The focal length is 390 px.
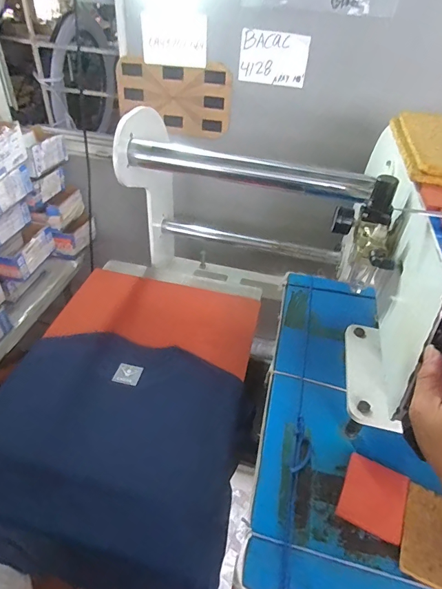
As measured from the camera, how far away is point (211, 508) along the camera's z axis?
537mm

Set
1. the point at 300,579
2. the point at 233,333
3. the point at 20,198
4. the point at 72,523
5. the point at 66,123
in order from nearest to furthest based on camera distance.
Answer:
the point at 300,579, the point at 72,523, the point at 233,333, the point at 20,198, the point at 66,123

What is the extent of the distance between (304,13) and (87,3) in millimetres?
860

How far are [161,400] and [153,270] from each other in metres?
0.42

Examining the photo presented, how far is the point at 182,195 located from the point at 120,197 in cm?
21.0

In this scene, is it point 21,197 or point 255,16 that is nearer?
point 255,16

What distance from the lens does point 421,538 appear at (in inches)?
18.35

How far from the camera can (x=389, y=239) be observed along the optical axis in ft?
1.77

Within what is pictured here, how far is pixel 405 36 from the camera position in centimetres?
79.6

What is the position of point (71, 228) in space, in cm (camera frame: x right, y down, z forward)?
(-47.1, -20.9, 121.3)

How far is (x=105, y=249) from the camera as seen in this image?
1276mm

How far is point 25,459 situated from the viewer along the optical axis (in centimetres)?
60.1

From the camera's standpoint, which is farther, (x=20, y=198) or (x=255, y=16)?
(x=20, y=198)

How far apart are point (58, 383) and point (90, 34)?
1274 mm

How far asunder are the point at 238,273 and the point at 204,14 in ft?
2.11

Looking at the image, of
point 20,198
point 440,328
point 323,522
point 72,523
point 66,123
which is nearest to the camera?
point 440,328

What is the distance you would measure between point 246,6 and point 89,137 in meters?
0.54

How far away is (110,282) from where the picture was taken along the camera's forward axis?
0.90 m

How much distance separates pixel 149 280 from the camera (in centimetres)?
92.0

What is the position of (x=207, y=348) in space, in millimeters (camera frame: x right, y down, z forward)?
(-27, 110, 784)

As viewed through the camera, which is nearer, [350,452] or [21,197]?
[350,452]

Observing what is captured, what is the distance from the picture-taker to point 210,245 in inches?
45.17

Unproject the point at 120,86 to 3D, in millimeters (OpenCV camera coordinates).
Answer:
(-257, -534, 989)
